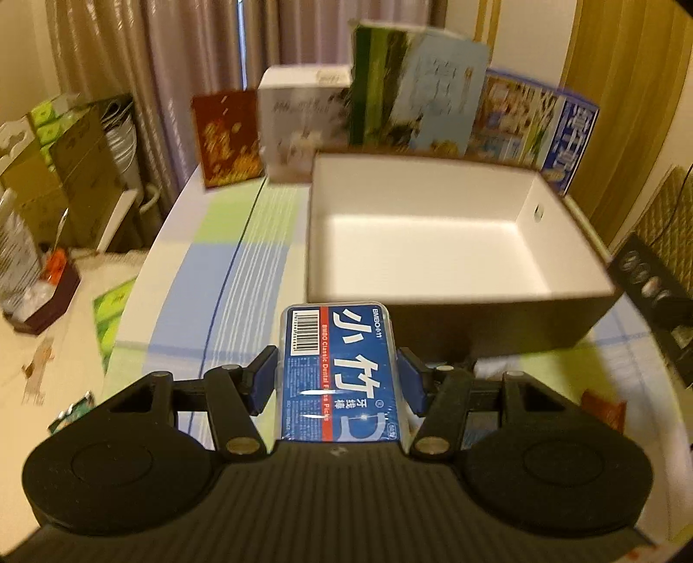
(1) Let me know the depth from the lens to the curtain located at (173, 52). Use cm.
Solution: 99.1cm from the camera.
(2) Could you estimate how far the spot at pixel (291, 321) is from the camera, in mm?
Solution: Roughly 143mm.
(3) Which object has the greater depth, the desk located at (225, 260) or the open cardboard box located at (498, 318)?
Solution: The desk, I'd say.
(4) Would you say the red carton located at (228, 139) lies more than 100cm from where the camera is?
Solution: No
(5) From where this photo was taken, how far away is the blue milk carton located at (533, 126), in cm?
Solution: The depth is 46.7cm.
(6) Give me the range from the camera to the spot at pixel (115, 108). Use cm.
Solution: The camera is 94.9cm from the spot at pixel (115, 108).
